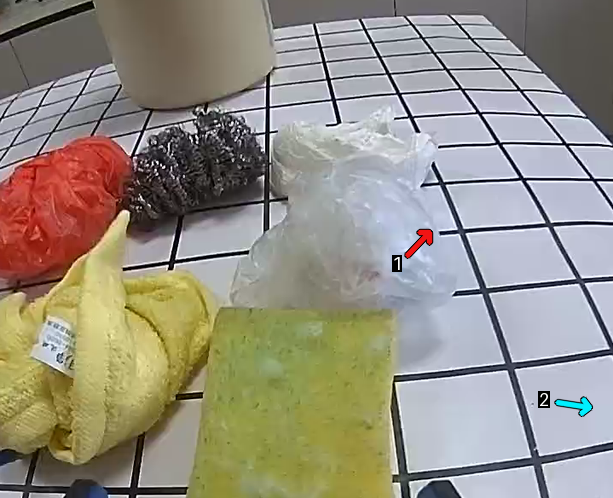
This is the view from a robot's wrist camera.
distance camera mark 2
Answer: about 161 mm
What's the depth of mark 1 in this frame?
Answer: about 175 mm
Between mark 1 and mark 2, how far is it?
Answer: about 86 mm
